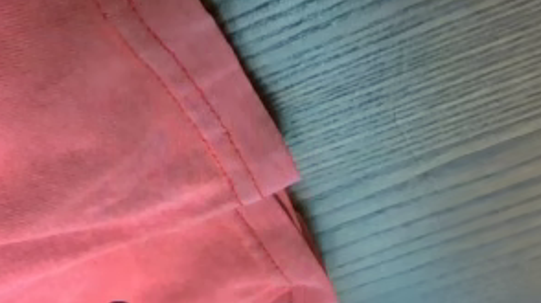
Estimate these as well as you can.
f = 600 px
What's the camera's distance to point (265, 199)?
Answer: About 0.181 m
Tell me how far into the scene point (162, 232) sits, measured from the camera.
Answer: About 0.181 m
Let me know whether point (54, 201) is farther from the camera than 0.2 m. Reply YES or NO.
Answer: NO
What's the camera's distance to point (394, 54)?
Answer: About 0.164 m
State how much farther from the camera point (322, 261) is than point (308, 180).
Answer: About 0.035 m
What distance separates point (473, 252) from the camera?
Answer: About 0.241 m
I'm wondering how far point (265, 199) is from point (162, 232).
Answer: About 0.033 m
